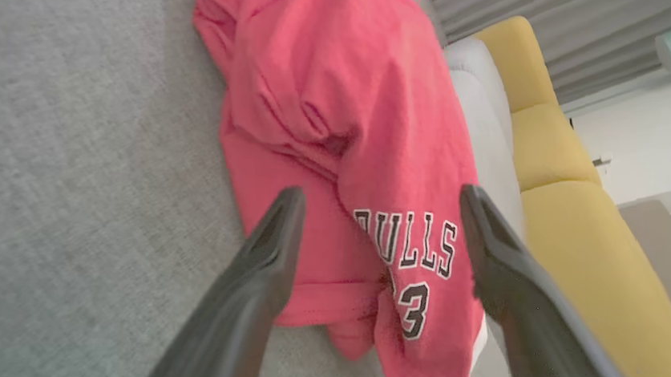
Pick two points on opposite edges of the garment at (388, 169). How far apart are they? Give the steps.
Physical size ≈ 10.6 cm
Edges: (238, 205), (472, 150)
Size in pixels = √((472 − 238)² + (205 − 150)²) = 240 px
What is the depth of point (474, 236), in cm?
9.1
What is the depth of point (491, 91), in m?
1.862
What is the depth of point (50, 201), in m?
0.123
